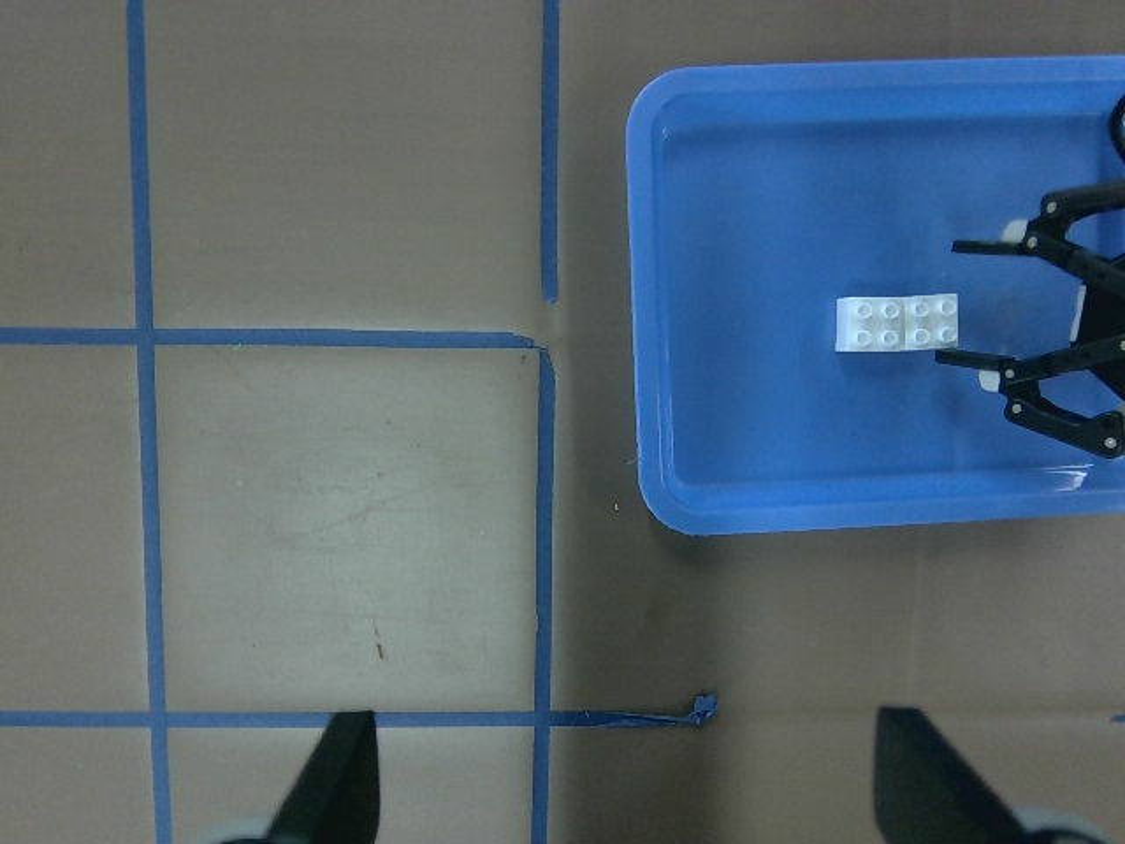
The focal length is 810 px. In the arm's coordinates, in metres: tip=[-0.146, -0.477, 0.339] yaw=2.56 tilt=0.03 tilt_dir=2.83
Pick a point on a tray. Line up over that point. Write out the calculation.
Tray: pixel (795, 185)
Going straight down, the gripper lands at: (569, 463)
Offset right in the image ≈ 0.139 m
Offset up in the image ≈ 0.169 m
Image right, in the arm's axes = (cos(yaw), sin(yaw)) = (cos(2.56), sin(2.56)) = (-0.836, 0.549)
Image up, in the arm's axes = (-sin(yaw), cos(yaw)) = (-0.549, -0.836)
Move = offset right × image right + offset up × image up = 0.139 × (-0.836, 0.549) + 0.169 × (-0.549, -0.836) = (-0.209, -0.065) m
New position = tip + move = (-0.146, -0.477) + (-0.209, -0.065) = (-0.355, -0.542) m
Length of the move = √((-0.209)² + (-0.065)²) = 0.219 m
Lined up before the move (within 0.02 m)? 0.219 ≥ 0.02, so no
